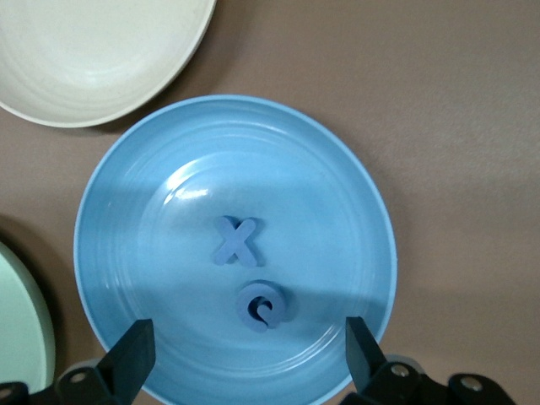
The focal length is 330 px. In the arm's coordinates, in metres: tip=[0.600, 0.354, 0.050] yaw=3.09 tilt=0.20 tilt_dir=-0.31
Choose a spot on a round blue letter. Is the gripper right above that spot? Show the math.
Round blue letter: at (263, 306)
Going straight down, the gripper lands at: (266, 295)
Error right in the image ≈ -0.002 m
Error up in the image ≈ -0.007 m
Image right, in the arm's axes = (cos(yaw), sin(yaw)) = (cos(3.09), sin(3.09)) = (-0.999, 0.052)
Image up, in the arm's axes = (-sin(yaw), cos(yaw)) = (-0.052, -0.999)
Move = error right × image right + error up × image up = -0.002 × (-0.999, 0.052) + (-0.007) × (-0.052, -0.999) = (0.002, 0.007) m
New position = tip + move = (0.600, 0.354) + (0.002, 0.007) = (0.602, 0.361) m
Length of the move = √(0.002² + 0.007²) = 0.007 m
Lined up (within 0.02 m)? 0.007 < 0.02, so yes
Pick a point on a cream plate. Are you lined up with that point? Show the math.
Cream plate: at (94, 51)
Going straight down, the gripper lands at: (266, 295)
Error right in the image ≈ -0.116 m
Error up in the image ≈ 0.158 m
Image right, in the arm's axes = (cos(yaw), sin(yaw)) = (cos(3.09), sin(3.09)) = (-0.999, 0.052)
Image up, in the arm's axes = (-sin(yaw), cos(yaw)) = (-0.052, -0.999)
Move = error right × image right + error up × image up = -0.116 × (-0.999, 0.052) + 0.158 × (-0.052, -0.999) = (0.108, -0.164) m
New position = tip + move = (0.600, 0.354) + (0.108, -0.164) = (0.708, 0.190) m
Length of the move = √(0.108² + (-0.164)²) = 0.196 m
Lined up (within 0.02 m)? 0.196 ≥ 0.02, so no
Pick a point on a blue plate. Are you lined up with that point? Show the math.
Blue plate: at (127, 254)
Going straight down, the gripper lands at: (266, 295)
Error right in the image ≈ -0.093 m
Error up in the image ≈ 0.023 m
Image right, in the arm's axes = (cos(yaw), sin(yaw)) = (cos(3.09), sin(3.09)) = (-0.999, 0.052)
Image up, in the arm's axes = (-sin(yaw), cos(yaw)) = (-0.052, -0.999)
Move = error right × image right + error up × image up = -0.093 × (-0.999, 0.052) + 0.023 × (-0.052, -0.999) = (0.092, -0.028) m
New position = tip + move = (0.600, 0.354) + (0.092, -0.028) = (0.692, 0.326) m
Length of the move = √(0.092² + (-0.028)²) = 0.096 m
Lined up (within 0.02 m)? 0.096 ≥ 0.02, so no
